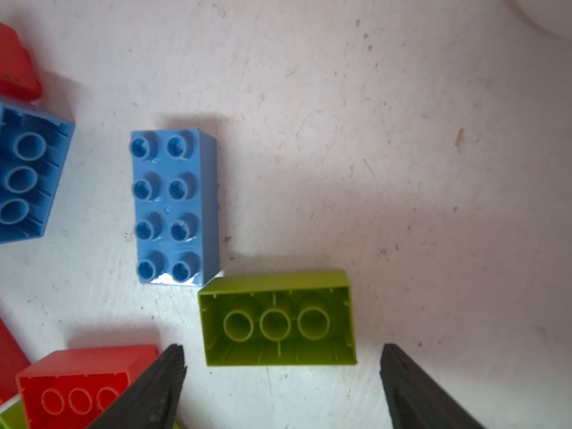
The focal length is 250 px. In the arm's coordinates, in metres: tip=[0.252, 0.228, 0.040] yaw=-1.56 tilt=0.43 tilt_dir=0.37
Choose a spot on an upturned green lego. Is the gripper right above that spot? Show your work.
Upturned green lego: pixel (276, 318)
Spot straight below the gripper: (281, 340)
Gap right in the picture ≈ -0.003 m
Gap up in the picture ≈ 0.007 m
Picture right, in the arm's axes = (cos(yaw), sin(yaw)) = (cos(-1.56), sin(-1.56)) = (0.011, -1.000)
Picture up, in the arm's axes = (-sin(yaw), cos(yaw)) = (1.000, 0.011)
Move = gap right × picture right + gap up × picture up = -0.003 × (0.011, -1.000) + 0.007 × (1.000, 0.011) = (0.007, 0.003) m
Target = tip + move = (0.252, 0.228) + (0.007, 0.003) = (0.259, 0.231) m
Length of the move = √(0.007² + 0.003²) = 0.008 m
Lined up (within 0.02 m)? 0.008 < 0.02, so yes
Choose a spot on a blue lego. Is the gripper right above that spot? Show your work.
Blue lego: pixel (173, 206)
Spot straight below the gripper: (281, 340)
Gap right in the picture ≈ -0.047 m
Gap up in the picture ≈ 0.054 m
Picture right, in the arm's axes = (cos(yaw), sin(yaw)) = (cos(-1.56), sin(-1.56)) = (0.011, -1.000)
Picture up, in the arm's axes = (-sin(yaw), cos(yaw)) = (1.000, 0.011)
Move = gap right × picture right + gap up × picture up = -0.047 × (0.011, -1.000) + 0.054 × (1.000, 0.011) = (0.053, 0.048) m
Target = tip + move = (0.252, 0.228) + (0.053, 0.048) = (0.305, 0.276) m
Length of the move = √(0.053² + 0.048²) = 0.072 m
Lined up (within 0.02 m)? 0.072 ≥ 0.02, so no
